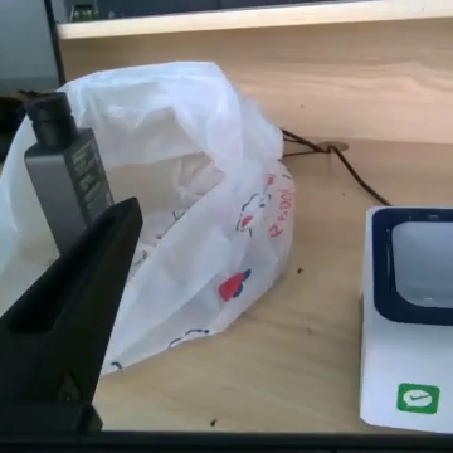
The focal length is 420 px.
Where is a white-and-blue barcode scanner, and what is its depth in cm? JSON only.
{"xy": [446, 313], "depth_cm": 19.5}
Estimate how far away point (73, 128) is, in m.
0.350
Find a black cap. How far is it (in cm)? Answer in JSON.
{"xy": [52, 118], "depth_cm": 33.5}
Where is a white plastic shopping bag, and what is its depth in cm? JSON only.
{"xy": [238, 239], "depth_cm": 29.8}
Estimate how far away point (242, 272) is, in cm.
29.5
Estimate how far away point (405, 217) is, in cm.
26.0
